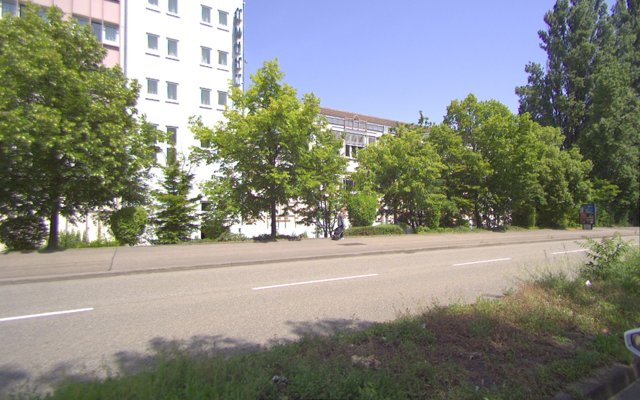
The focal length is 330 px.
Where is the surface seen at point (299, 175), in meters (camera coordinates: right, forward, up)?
(-1.12, 16.31, 1.28)

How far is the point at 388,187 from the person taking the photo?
2097 centimetres

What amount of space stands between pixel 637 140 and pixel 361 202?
130 feet

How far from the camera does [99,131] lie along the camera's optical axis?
14.2m

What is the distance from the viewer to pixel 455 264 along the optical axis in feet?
31.5

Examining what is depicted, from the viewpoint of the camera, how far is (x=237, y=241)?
48.4 ft

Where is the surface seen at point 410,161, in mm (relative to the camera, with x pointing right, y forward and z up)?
(5538, 20592, 2483)

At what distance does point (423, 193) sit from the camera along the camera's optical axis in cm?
2341

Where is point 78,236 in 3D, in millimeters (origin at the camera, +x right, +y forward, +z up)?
(-14989, 20186, -1989)

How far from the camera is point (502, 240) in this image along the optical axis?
57.2 ft

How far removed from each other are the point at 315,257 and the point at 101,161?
8.44 m

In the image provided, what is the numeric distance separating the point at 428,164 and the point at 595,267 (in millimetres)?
14865

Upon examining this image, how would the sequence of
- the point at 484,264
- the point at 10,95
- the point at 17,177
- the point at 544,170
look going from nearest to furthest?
the point at 484,264, the point at 10,95, the point at 17,177, the point at 544,170

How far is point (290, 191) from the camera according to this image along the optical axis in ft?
49.9

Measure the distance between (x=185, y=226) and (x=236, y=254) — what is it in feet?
20.4

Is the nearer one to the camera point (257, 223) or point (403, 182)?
point (403, 182)

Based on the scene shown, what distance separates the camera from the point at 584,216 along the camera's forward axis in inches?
1244

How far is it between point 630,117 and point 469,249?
35494mm

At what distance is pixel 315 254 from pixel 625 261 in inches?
319

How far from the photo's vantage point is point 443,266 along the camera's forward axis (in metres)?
9.28

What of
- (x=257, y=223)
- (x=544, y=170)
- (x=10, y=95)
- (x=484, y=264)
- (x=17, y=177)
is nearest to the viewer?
(x=484, y=264)

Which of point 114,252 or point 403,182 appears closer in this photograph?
point 114,252

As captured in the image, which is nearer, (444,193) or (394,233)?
(394,233)
